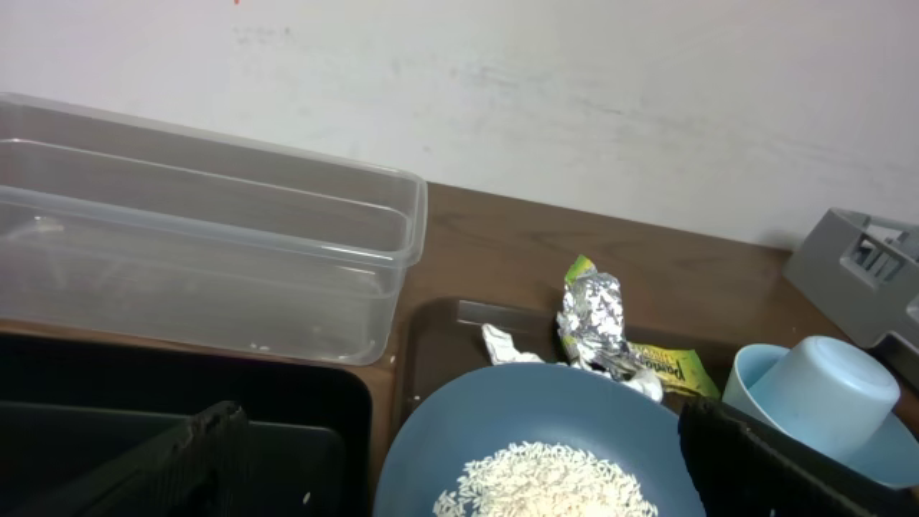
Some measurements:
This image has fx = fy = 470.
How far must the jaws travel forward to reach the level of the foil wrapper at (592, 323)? 233 mm.
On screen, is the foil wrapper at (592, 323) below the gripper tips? No.
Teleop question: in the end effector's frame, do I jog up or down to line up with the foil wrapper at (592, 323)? Down.
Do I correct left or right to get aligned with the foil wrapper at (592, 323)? Right.
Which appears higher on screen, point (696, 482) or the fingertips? The fingertips.
